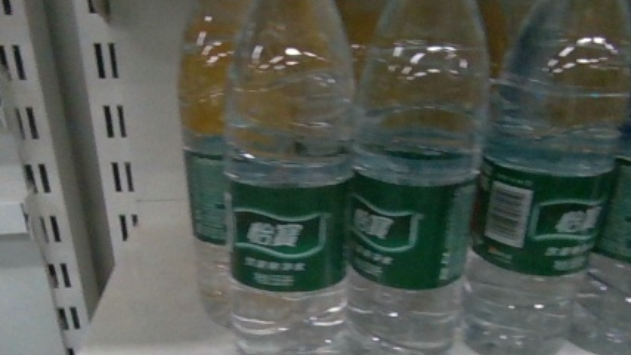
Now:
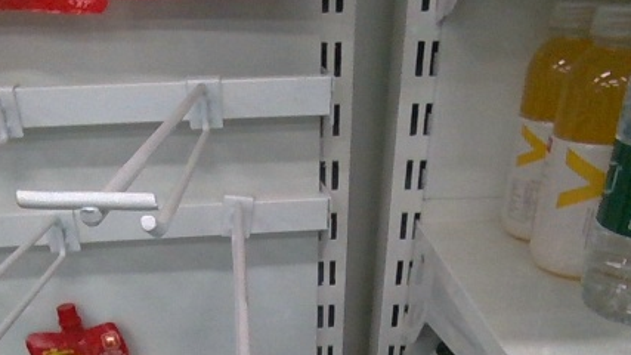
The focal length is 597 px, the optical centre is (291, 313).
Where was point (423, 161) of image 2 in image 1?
[127, 164]
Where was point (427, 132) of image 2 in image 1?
[125, 134]
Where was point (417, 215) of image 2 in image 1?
[134, 217]
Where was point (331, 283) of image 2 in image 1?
[67, 285]
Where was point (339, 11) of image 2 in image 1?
[8, 13]
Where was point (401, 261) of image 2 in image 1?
hidden
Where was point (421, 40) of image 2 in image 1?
[97, 42]
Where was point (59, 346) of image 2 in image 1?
out of view
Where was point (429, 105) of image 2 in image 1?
[120, 107]
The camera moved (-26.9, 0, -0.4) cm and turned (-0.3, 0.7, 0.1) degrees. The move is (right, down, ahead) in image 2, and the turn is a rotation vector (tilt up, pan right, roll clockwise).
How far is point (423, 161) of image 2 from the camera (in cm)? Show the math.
In image 1: (127, 164)
Lens distortion: small
Without the rotation = (127, 164) rotated by (0.3, -0.7, -0.1) degrees = (119, 160)
Disparity in x = 119 - 423 = -304 px
Pixels from centre = 119 - 291 = -172 px
Depth = (focal length · move right - pixels from centre · move ahead) / disparity = (597 · (-26.9) - (-172) · (-0.4)) / (-304) = (-16059.3 - 68.8) / (-304) = -16128.1 / (-304) = 53.1 cm
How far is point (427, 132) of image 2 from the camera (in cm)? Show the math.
In image 1: (125, 134)
Lens distortion: small
Without the rotation = (125, 134) rotated by (0.3, -0.7, -0.1) degrees = (117, 130)
Disparity in x = 117 - 427 = -310 px
Pixels from centre = 117 - 291 = -174 px
Depth = (focal length · move right - pixels from centre · move ahead) / disparity = (597 · (-26.9) - (-174) · (-0.4)) / (-310) = (-16059.3 - 69.6) / (-310) = -16128.9 / (-310) = 52.0 cm
